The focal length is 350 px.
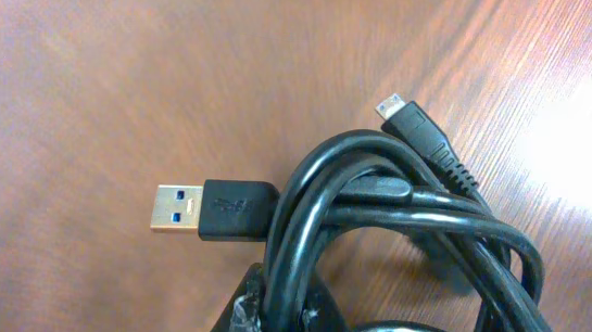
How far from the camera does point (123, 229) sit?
0.583 ft

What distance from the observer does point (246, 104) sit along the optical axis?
19.5 cm

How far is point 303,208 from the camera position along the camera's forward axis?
0.262 feet

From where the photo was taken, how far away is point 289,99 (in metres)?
0.19

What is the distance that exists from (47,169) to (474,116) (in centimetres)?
23.1

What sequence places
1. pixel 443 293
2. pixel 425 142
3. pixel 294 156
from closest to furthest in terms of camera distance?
pixel 425 142 < pixel 443 293 < pixel 294 156

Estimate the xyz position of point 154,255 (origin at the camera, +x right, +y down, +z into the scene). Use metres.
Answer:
(-0.070, 0.044, 0.173)

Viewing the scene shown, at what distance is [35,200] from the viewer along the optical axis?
0.19 meters

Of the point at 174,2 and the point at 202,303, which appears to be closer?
the point at 202,303

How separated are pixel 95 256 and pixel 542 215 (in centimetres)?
21.8

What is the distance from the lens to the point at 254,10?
214 mm

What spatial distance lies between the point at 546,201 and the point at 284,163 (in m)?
0.13

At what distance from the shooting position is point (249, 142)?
0.615ft

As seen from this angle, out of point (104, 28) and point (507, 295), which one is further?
point (104, 28)

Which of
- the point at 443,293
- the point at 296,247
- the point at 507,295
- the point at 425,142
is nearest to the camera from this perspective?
the point at 296,247

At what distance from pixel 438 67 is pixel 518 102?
4.5cm

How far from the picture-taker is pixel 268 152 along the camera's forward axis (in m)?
0.18

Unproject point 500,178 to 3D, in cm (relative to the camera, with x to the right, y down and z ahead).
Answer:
(10.0, 0.6, 17.3)

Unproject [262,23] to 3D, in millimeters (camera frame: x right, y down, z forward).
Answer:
(-20, -86, 211)

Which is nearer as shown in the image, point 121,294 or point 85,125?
point 121,294

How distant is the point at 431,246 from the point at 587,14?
16.2cm

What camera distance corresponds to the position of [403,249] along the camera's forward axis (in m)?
0.17
